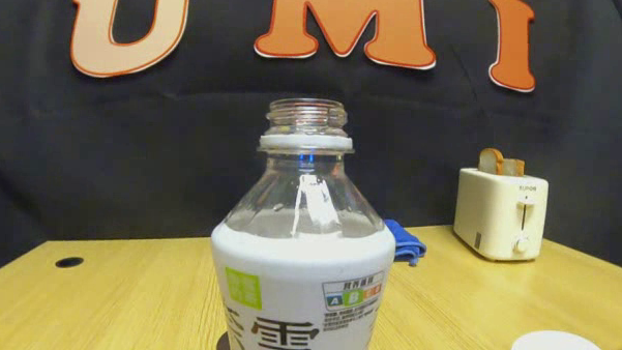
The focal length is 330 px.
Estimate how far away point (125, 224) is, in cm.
59.3
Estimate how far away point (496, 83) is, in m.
0.584
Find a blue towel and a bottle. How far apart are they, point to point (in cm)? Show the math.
Blue towel: pixel (412, 246), depth ~ 49.0 cm
Bottle: pixel (301, 239), depth ~ 8.2 cm
Difference across the image ~ 18.4 cm
Depth difference = 49.0 - 8.2 = 40.8 cm
Total distance = sqrt(difference across the image**2 + depth difference**2) = sqrt(18.4**2 + 40.8**2) = 44.8 cm
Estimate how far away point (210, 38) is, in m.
0.496
